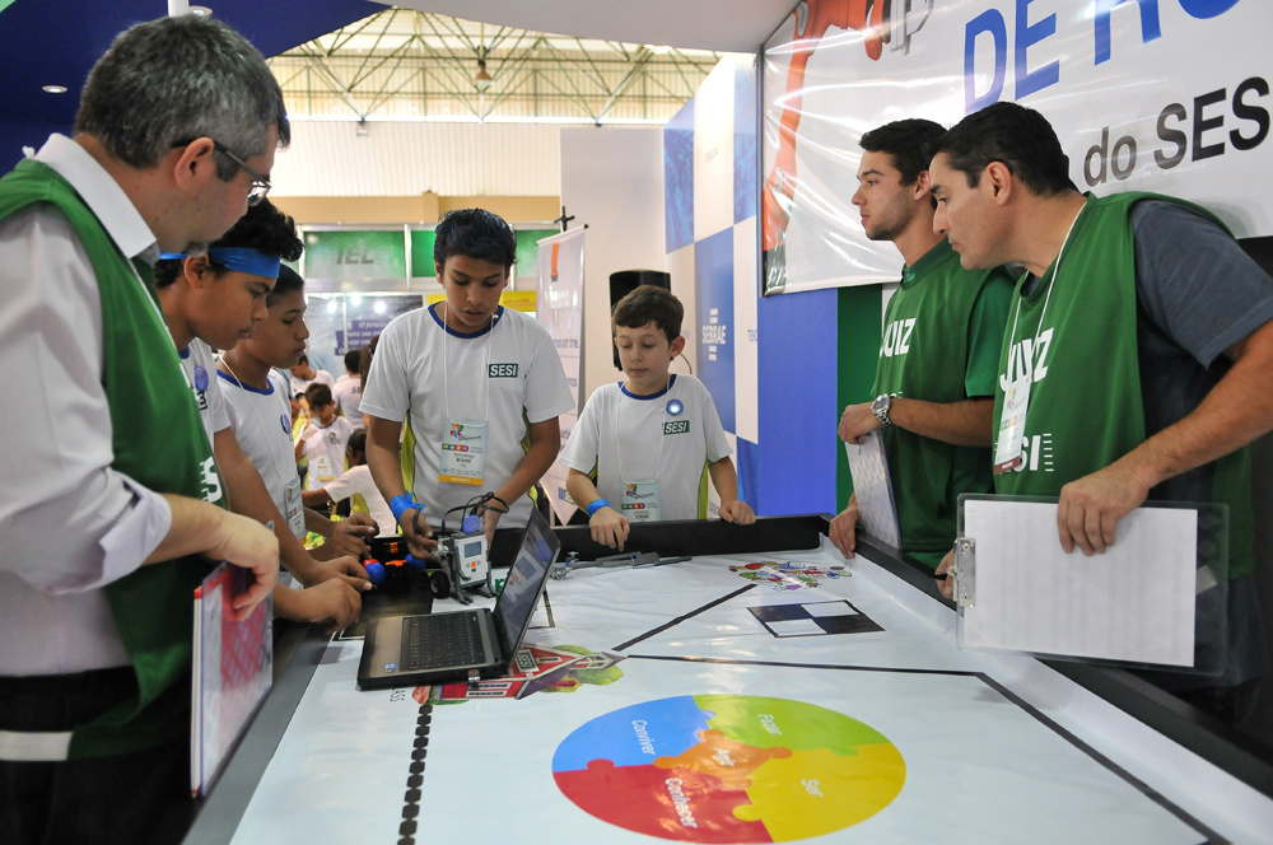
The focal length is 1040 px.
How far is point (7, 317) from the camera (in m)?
0.87
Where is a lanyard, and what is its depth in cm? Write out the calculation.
Pixel: (1049, 289)
Endpoints: (1030, 370), (1085, 202)
Size in the image = sqrt((1085 - 1030)^2 + (370 - 202)^2) = 177 px
Real size ≈ 24.3 cm
Distance from the camera = focal length * real size / size in the image = 1040 * 24.3 / 177 = 142.8 cm
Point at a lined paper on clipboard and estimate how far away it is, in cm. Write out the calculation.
Pixel: (873, 489)
Endpoints: (863, 435), (887, 545)
Size in the image = sqrt((887 - 863)^2 + (545 - 435)^2) = 113 px
Real size ≈ 19.0 cm
Distance from the camera = focal length * real size / size in the image = 1040 * 19.0 / 113 = 174.9 cm
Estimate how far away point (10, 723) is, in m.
0.98
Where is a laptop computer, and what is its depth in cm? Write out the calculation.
Pixel: (462, 628)
Endpoints: (363, 689), (559, 551)
Size in the image = sqrt((559 - 363)^2 + (689 - 551)^2) = 240 px
Real size ≈ 32.3 cm
Distance from the camera = focal length * real size / size in the image = 1040 * 32.3 / 240 = 140.0 cm
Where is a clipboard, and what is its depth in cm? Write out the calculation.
Pixel: (1095, 586)
Endpoints: (955, 578), (1225, 588)
Size in the image = sqrt((1225 - 955)^2 + (588 - 578)^2) = 270 px
Real size ≈ 29.4 cm
Distance from the camera = focal length * real size / size in the image = 1040 * 29.4 / 270 = 113.2 cm
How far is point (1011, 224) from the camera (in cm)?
149.3
